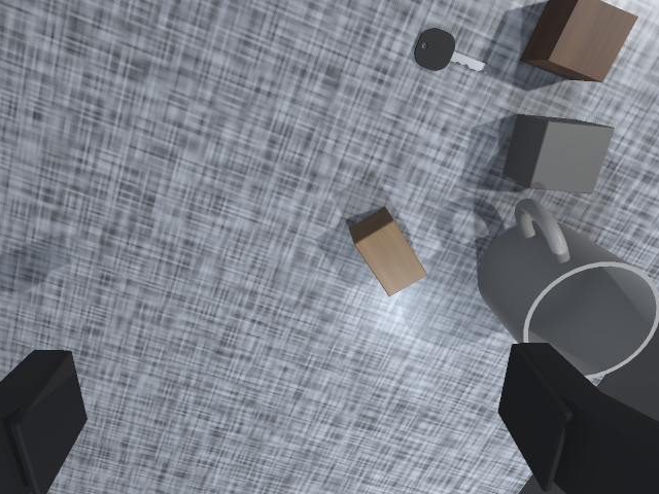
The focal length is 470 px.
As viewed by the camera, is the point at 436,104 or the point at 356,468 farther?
the point at 356,468

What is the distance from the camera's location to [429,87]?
1.073ft

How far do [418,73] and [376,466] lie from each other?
358mm

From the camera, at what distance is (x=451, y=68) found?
0.32 meters

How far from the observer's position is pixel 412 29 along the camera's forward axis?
0.31 m

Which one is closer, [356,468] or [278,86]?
[278,86]

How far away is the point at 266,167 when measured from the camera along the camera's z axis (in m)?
0.34

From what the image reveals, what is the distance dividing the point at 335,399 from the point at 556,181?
0.26 m

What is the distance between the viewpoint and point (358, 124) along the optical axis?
1.090ft

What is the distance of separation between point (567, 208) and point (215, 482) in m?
0.40

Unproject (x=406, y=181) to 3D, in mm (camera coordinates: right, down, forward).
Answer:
(57, -49, 351)

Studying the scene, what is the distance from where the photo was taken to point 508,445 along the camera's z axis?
45.6 cm

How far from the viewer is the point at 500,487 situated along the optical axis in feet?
1.56

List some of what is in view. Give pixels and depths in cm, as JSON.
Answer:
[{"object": "cube", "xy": [578, 38], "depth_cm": 28.6}, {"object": "block", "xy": [386, 251], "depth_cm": 33.3}, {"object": "mug", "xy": [579, 306], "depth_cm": 38.3}, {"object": "key", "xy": [442, 51], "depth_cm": 31.6}]

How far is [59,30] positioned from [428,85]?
249 millimetres

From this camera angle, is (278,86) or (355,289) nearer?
(278,86)

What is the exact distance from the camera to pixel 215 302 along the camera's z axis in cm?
37.6

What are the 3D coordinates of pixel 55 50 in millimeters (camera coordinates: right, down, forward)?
(-182, -130, 298)
